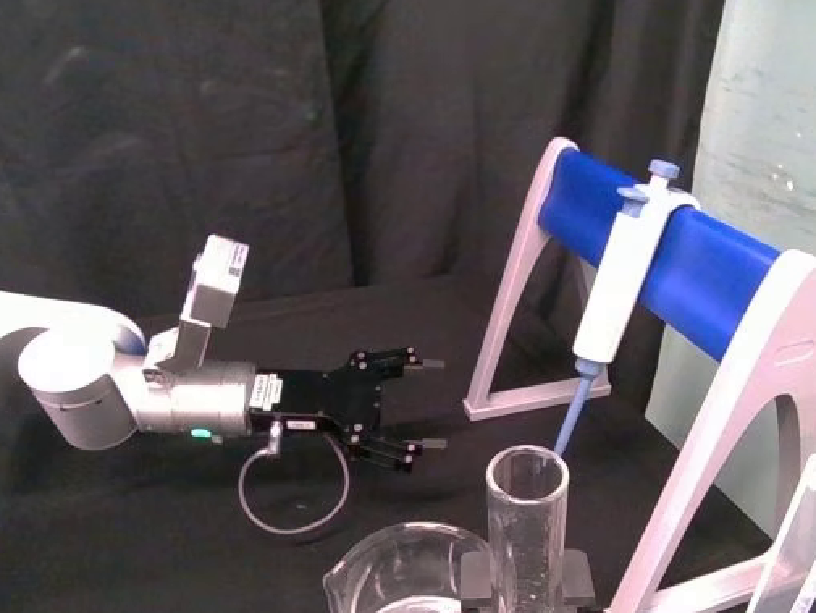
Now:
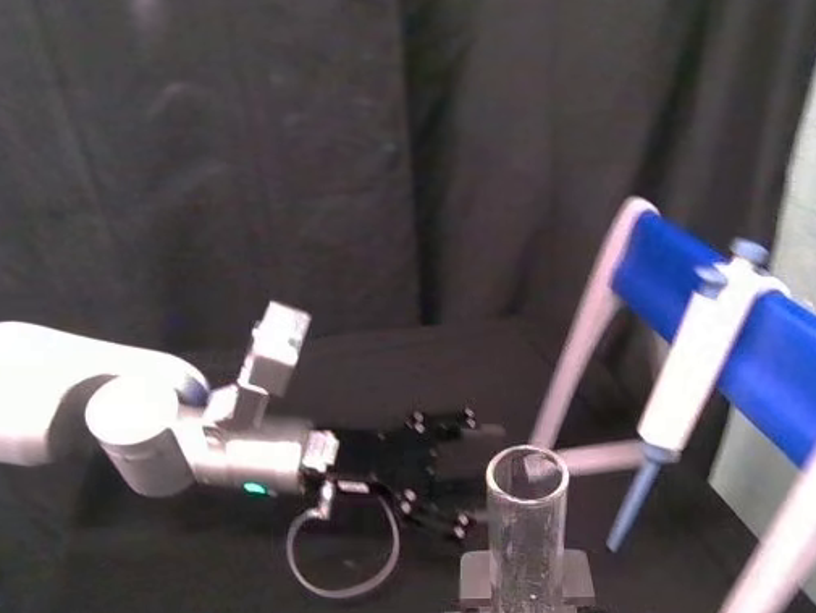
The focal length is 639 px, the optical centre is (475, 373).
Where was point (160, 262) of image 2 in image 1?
[77, 230]
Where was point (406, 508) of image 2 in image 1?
[354, 440]
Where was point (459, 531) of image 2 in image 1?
[408, 458]
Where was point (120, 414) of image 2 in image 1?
[54, 365]
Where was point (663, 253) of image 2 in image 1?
[587, 182]
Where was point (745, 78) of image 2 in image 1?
[654, 32]
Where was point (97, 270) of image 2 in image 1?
[8, 241]
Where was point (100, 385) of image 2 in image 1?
[30, 338]
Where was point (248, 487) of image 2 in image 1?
[193, 433]
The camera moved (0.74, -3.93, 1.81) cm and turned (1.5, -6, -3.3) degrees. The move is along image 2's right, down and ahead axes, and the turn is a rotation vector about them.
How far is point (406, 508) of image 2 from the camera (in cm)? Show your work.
In image 1: (354, 440)
Lens distortion: small
Without the rotation = (354, 440) rotated by (-1.5, 6, 3.3) degrees = (418, 451)
Disparity in y = 451 - 508 = -57 px
Pixels from centre = 451 - 373 = 78 px
Depth = (focal length * move down - pixels from centre * move ahead) / disparity = (639 * (-3.93) - 78 * 1.81) / (-57) = (-2511.27 - 141.18) / (-57) = -2652.45 / (-57) = 46.5 cm
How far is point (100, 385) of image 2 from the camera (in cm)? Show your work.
In image 1: (30, 338)
Lens distortion: small
Without the rotation = (30, 338) rotated by (-1.5, 6, 3.3) degrees = (126, 334)
Disparity in y = 334 - 385 = -51 px
Pixels from centre = 334 - 373 = -39 px
Depth = (focal length * move down - pixels from centre * move ahead) / disparity = (639 * (-3.93) - (-39) * 1.81) / (-51) = (-2511.27 - (-70.59)) / (-51) = -2440.68 / (-51) = 47.9 cm
